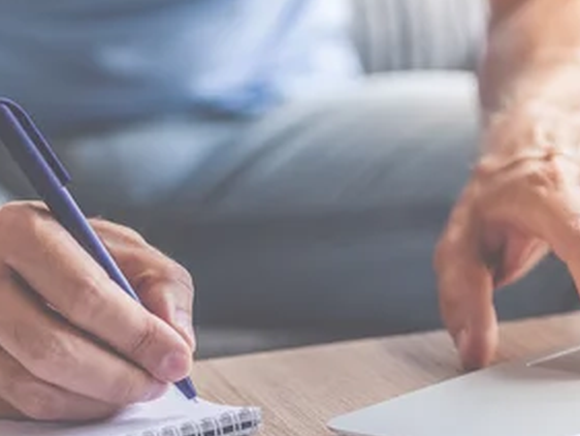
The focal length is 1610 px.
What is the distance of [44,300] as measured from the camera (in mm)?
690

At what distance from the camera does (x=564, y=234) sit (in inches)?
32.0

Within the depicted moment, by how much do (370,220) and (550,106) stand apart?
27cm

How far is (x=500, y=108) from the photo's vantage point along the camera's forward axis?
1.24 m

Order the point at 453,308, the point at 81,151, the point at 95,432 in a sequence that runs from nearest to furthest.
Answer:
the point at 95,432
the point at 453,308
the point at 81,151

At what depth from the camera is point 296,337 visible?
1328 millimetres

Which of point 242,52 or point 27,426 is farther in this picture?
point 242,52

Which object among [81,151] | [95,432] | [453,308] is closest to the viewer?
[95,432]

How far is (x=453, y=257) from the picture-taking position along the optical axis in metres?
0.90

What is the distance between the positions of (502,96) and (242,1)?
9.3 inches

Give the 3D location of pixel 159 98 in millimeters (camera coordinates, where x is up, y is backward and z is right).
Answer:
(96, -1294, -104)

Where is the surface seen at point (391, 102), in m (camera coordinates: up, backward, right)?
(0.10, -1.40, 0.09)

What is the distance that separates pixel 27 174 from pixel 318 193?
2.15 ft

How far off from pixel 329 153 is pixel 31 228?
674 mm

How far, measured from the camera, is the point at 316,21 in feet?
4.67

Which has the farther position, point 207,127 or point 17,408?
point 207,127

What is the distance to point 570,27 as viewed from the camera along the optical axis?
124 centimetres

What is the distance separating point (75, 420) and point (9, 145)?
12 cm

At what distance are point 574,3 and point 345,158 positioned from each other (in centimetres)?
23

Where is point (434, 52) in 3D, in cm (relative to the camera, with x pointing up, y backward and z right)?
(15, -150, 14)

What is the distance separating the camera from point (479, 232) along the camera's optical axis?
0.90 metres

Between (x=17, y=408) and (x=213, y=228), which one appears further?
(x=213, y=228)

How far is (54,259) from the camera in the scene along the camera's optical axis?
0.68 m
